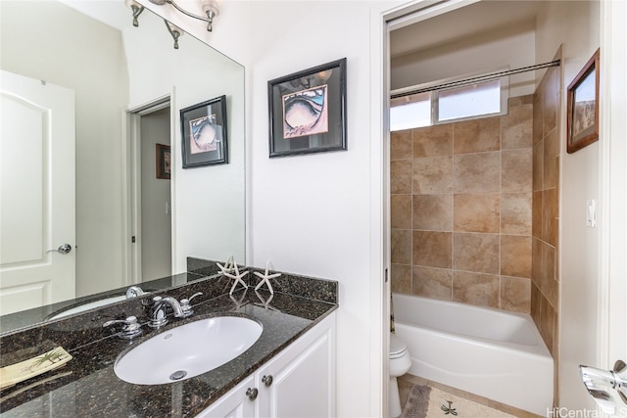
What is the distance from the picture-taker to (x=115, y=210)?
1.03m

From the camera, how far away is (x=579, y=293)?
1.13 meters

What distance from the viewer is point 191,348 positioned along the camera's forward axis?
40.9 inches

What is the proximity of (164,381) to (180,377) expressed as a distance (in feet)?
0.17

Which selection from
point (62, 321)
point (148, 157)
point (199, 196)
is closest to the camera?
point (62, 321)

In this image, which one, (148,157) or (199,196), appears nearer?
(148,157)

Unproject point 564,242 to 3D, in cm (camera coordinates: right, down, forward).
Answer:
(132, 17, 135)

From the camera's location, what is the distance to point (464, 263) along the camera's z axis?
91.5 inches

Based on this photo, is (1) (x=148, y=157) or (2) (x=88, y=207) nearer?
(2) (x=88, y=207)

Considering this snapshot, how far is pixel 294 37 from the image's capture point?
4.50 ft

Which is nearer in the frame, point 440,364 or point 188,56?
point 188,56

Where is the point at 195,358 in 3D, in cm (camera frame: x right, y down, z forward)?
(-47, 60, 102)

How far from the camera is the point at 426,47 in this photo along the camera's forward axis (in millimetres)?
2385

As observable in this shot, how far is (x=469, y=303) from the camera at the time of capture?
2293 millimetres

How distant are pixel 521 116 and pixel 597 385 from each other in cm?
222

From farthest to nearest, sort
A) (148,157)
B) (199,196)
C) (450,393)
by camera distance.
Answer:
1. (450,393)
2. (199,196)
3. (148,157)

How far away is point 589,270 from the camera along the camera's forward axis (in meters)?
1.03

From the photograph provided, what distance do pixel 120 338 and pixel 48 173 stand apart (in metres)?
0.62

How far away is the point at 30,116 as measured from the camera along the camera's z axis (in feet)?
2.70

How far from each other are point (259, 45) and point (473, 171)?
1993mm

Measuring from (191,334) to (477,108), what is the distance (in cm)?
270

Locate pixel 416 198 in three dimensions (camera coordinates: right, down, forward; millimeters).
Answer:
(1017, -106, 2525)

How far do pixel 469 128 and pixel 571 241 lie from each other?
53.3 inches
